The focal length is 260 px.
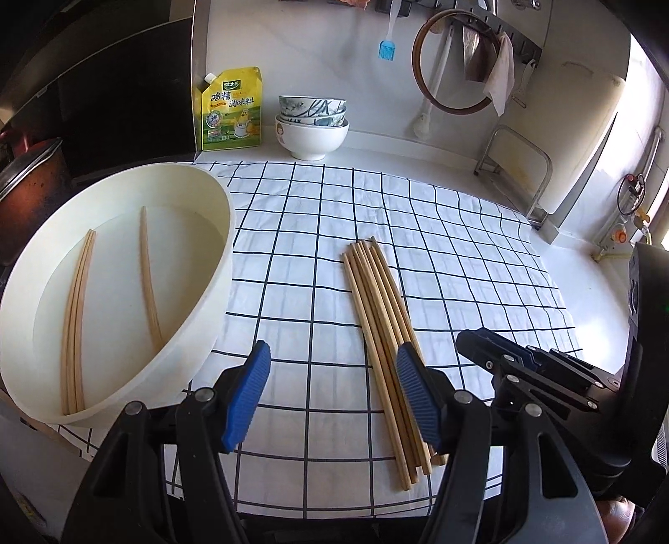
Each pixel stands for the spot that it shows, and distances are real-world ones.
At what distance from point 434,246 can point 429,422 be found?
285 mm

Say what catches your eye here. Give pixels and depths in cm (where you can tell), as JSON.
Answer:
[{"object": "yellow pouch", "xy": [231, 113], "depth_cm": 40.1}, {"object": "table", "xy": [586, 285]}, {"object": "white cloth", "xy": [439, 260], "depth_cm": 30.6}, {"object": "metal rack", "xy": [548, 171]}, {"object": "big round white basin", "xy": [126, 285], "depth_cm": 18.5}, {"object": "blue brush", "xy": [387, 46]}]

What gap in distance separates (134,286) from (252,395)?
0.186 m

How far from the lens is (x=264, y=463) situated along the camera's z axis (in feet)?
0.461

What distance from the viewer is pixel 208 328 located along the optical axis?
151 millimetres

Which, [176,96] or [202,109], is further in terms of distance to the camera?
[202,109]

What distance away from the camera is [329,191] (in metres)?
0.364

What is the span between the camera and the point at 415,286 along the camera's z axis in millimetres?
271

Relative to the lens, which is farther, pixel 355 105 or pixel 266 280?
pixel 355 105

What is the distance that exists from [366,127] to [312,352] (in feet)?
1.622

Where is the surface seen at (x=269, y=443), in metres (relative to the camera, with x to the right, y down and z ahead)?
(-0.046, 0.116, 0.152)

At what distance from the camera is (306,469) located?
143 mm

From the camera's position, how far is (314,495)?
13.0 cm

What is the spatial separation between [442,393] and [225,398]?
0.075 meters

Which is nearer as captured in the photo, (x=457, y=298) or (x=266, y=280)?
(x=266, y=280)

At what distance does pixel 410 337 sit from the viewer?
0.728 ft

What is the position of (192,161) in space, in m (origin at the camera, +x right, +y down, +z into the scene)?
(-0.274, -0.231, 0.401)

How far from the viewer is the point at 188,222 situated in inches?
9.74
